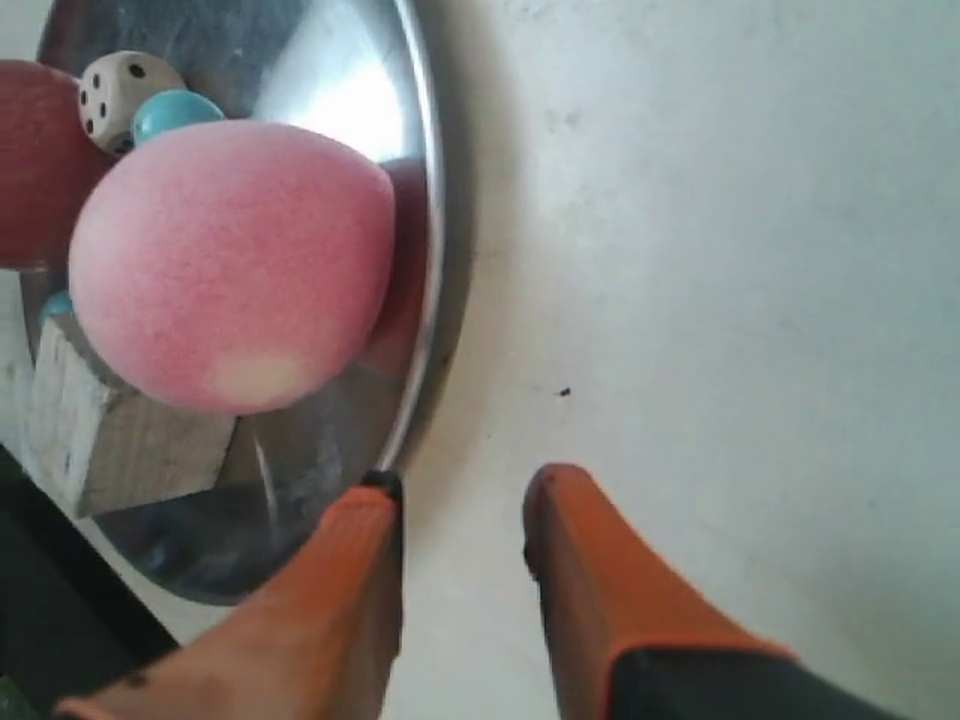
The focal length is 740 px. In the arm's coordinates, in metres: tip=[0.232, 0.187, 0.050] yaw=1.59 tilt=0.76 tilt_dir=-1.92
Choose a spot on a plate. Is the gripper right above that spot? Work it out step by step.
Plate: at (335, 68)
Going straight down, the gripper lands at: (671, 447)
Offset right in the image ≈ -0.117 m
Offset up in the image ≈ 0.100 m
Image right, in the arm's axes = (cos(yaw), sin(yaw)) = (cos(1.59), sin(1.59)) = (-0.019, 1.000)
Image up, in the arm's axes = (-sin(yaw), cos(yaw)) = (-1.000, -0.019)
Move = offset right × image right + offset up × image up = -0.117 × (-0.019, 1.000) + 0.100 × (-1.000, -0.019) = (-0.098, -0.119) m
Goal = tip + move = (0.232, 0.187) + (-0.098, -0.119) = (0.134, 0.068) m
Distance to move = √((-0.098)² + (-0.119)²) = 0.154 m
Lined up (within 0.02 m)? 0.154 ≥ 0.02, so no
